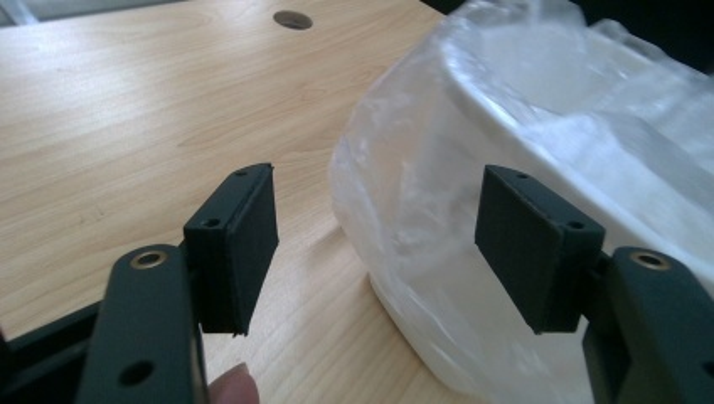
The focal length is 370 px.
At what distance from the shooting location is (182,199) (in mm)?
251

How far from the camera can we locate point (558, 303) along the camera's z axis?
0.075 meters

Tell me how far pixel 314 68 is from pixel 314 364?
30.3 cm

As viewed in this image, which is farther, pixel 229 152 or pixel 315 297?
pixel 229 152

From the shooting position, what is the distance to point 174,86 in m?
0.323

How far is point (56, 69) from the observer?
305 millimetres

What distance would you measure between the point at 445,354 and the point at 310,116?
0.236 m

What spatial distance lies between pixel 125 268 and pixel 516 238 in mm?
84

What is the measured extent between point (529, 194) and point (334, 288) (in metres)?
0.169

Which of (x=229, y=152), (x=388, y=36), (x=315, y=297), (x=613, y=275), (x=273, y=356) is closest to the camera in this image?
(x=613, y=275)

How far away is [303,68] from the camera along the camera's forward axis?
0.388 meters

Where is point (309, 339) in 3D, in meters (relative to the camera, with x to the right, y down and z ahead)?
(-0.028, 0.079, 0.210)

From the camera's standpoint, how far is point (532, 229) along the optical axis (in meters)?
0.078

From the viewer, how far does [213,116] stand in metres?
0.309

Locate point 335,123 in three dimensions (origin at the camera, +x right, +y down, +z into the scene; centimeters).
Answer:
(-2.0, -7.3, 34.1)

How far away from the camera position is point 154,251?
0.257ft

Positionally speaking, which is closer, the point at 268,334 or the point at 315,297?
the point at 268,334
